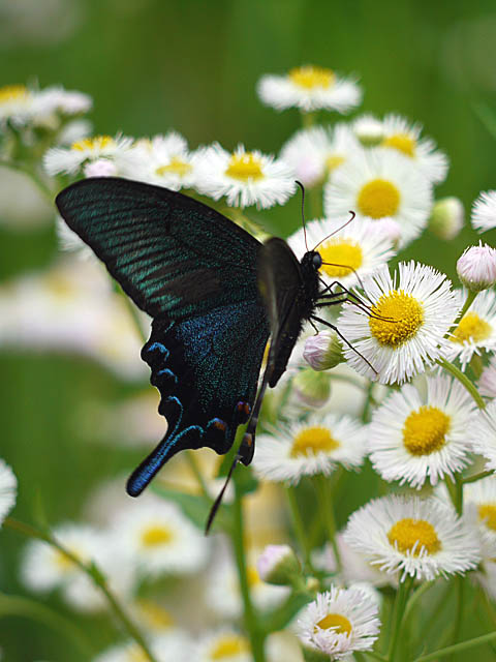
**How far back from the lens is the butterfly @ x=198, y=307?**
22.0 cm

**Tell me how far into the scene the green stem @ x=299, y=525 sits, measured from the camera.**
22.3 cm

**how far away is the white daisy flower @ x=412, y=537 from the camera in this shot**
18.8 cm

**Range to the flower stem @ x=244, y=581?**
22.2 cm

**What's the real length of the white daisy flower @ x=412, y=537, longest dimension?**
1.9 cm

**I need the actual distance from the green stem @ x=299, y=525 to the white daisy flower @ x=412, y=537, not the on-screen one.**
3.9 cm

